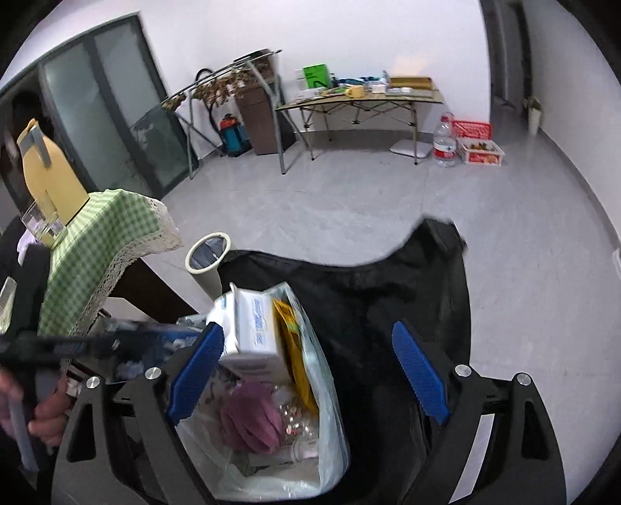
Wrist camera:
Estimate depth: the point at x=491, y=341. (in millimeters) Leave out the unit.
630

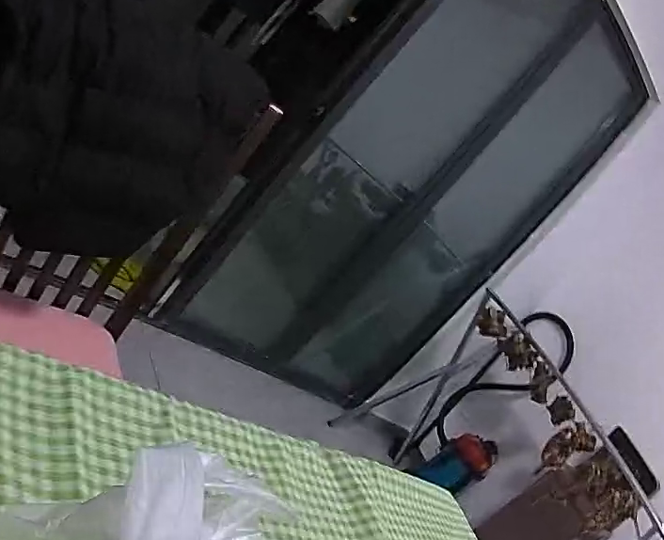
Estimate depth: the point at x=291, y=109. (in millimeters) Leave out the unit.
2156

